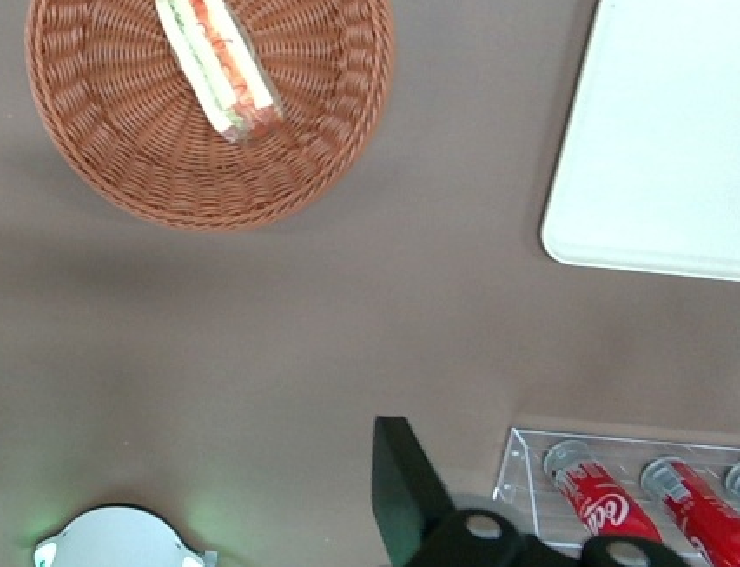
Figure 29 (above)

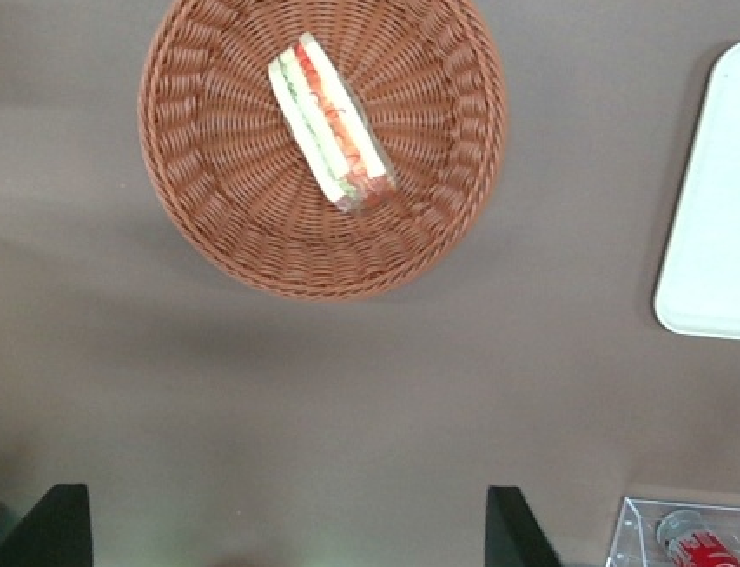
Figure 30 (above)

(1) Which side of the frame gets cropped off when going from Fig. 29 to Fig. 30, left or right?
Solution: right
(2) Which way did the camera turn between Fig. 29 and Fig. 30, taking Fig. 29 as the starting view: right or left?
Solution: left
